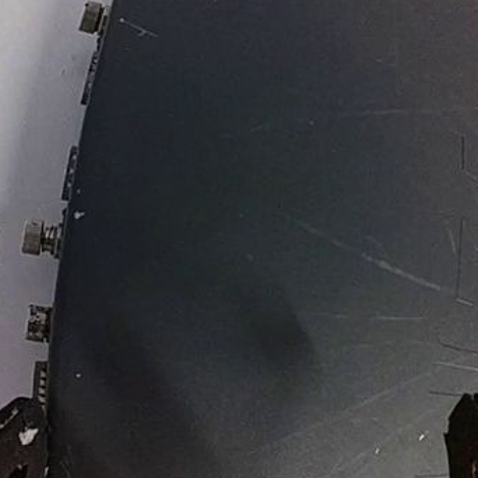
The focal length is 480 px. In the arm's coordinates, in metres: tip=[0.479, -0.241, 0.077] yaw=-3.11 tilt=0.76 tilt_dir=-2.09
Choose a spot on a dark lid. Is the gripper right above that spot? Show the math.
Dark lid: pixel (346, 211)
Where the gripper would land: (210, 410)
Error right in the picture ≈ 0.041 m
Error up in the picture ≈ 0.054 m
Picture right, in the arm's axes = (cos(yaw), sin(yaw)) = (cos(-3.11), sin(-3.11)) = (-1.000, -0.032)
Picture up, in the arm's axes = (-sin(yaw), cos(yaw)) = (0.032, -1.000)
Move = error right × picture right + error up × picture up = 0.041 × (-1.000, -0.032) + 0.054 × (0.032, -1.000) = (-0.039, -0.055) m
New position = tip + move = (0.479, -0.241) + (-0.039, -0.055) = (0.440, -0.296) m
Length of the move = √((-0.039)² + (-0.055)²) = 0.067 m
Lined up (within 0.02 m)? 0.067 ≥ 0.02, so no
